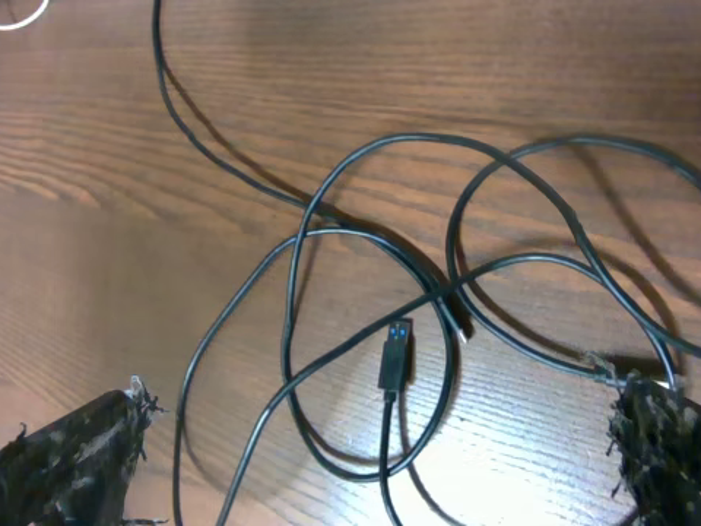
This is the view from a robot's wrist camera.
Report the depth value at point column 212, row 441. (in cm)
Maybe 33.7 cm.

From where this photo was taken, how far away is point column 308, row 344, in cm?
Close to 30.5 cm.

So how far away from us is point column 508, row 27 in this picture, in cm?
It's 25.8 cm away.

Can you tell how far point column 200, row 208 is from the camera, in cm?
35.7 cm, roughly.

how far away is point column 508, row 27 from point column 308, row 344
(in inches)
Roughly 8.7 in in a straight line.

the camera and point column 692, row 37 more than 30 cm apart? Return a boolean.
false

